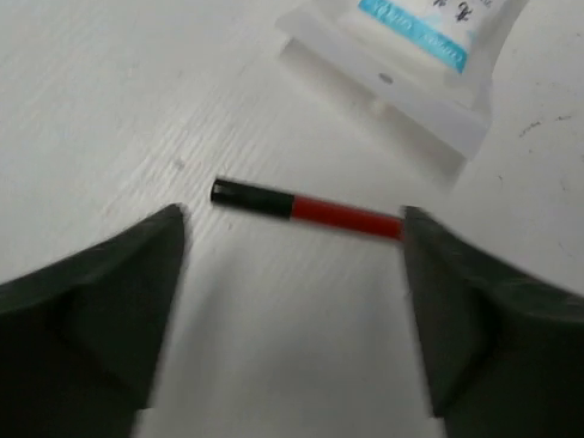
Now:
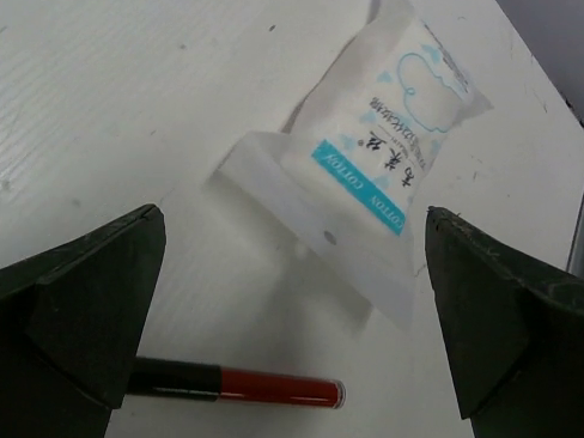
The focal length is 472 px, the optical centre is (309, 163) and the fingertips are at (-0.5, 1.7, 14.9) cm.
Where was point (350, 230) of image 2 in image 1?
[407, 71]
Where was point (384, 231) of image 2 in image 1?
[442, 67]
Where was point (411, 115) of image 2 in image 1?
out of view
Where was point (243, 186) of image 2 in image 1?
[305, 44]
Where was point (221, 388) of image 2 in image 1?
[293, 209]
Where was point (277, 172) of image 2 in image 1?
[333, 30]
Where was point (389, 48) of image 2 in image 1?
out of view
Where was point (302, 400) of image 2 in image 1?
[369, 229]
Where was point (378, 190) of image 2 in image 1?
[429, 28]
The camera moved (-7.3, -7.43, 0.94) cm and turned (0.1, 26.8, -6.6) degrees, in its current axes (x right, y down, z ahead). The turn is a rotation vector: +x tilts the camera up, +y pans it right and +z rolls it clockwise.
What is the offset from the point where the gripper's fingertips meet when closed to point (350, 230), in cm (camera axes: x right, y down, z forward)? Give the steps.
Match in image 1: (407, 71)
Lens distortion: small
With the camera's turn undone = (407, 71) rotated by (-0.1, -26.8, 6.6) degrees = (193, 70)
Parallax in y = 70 − 230 = -160 px
Pixels from centre = 70 − 163 = -93 px
Depth = (focal length × move down − pixels from centre × move ahead) / parallax = (472 × (-7.43) − (-93) × 0.94) / (-160) = (-3506.96 − (-87.42)) / (-160) = -3419.54 / (-160) = 21.4 cm
Right of the camera = (x − centre x) × depth / focal length = (350 − 309) × 21.4 / 472 = 1.9 cm
Down from the camera = (y − centre y) × depth / focal length = (230 − 163) × 21.4 / 472 = 3.0 cm
From the fingertips = (right, down, depth) − fingertips = (1.9, 3.0, 21.4) − (-0.5, 1.7, 14.9) = (2.4, 1.3, 6.5) cm
Is that point where the fingertips would close? no
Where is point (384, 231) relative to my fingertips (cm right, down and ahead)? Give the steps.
Match in image 1: (442, 67)
Lens distortion: small
With the camera's turn undone = (442, 67) rotated by (-0.1, -26.8, 6.6) degrees = (227, 73)
Parallax in y = 73 − 231 = -158 px
Pixels from centre = 73 − 163 = -90 px
Depth = (focal length × move down − pixels from centre × move ahead) / parallax = (472 × (-7.43) − (-90) × 0.94) / (-158) = (-3506.96 − (-84.6)) / (-158) = -3422.36 / (-158) = 21.7 cm
Right of the camera = (x − centre x) × depth / focal length = (384 − 309) × 21.7 / 472 = 3.4 cm
Down from the camera = (y − centre y) × depth / focal length = (231 − 163) × 21.7 / 472 = 3.1 cm
From the fingertips = (right, down, depth) − fingertips = (3.4, 3.1, 21.7) − (-0.5, 1.7, 14.9) = (3.9, 1.4, 6.8) cm
Is that point where the fingertips would close? no
